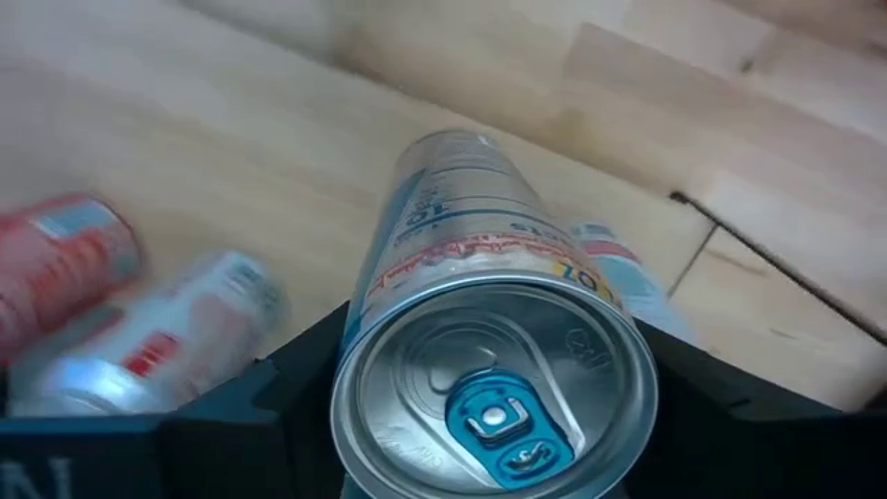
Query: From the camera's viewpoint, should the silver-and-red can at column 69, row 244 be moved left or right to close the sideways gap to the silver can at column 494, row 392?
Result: right
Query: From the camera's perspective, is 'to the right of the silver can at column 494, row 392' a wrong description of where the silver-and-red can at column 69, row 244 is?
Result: yes
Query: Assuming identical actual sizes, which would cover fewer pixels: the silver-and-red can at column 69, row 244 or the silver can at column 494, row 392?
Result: the silver-and-red can
